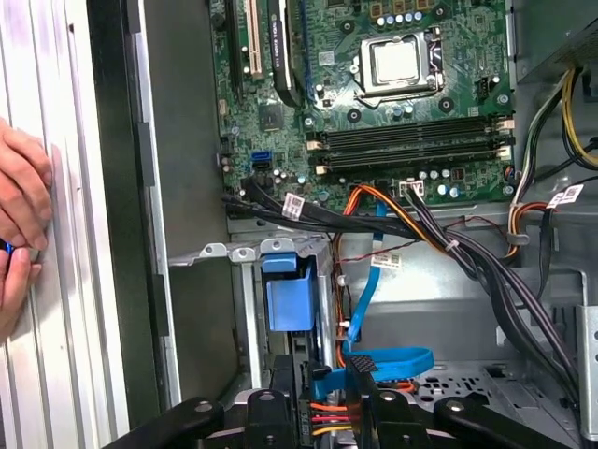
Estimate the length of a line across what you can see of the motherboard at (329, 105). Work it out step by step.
Physical size ≈ 24.6 cm
Edge pixels: (218, 105), (511, 105)
Size in the image = 511 - 218 = 293 px
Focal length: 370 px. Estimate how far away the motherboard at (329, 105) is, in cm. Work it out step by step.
Distance from the camera = focal length * physical size / size in the image = 370 * 24.6 / 293 = 31.1 cm
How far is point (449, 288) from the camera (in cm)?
32.8
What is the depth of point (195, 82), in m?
0.280
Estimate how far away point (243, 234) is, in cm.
34.5
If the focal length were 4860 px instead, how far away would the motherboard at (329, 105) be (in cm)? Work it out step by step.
Distance from the camera = focal length * physical size / size in the image = 4860 * 24.6 / 293 = 408.0 cm
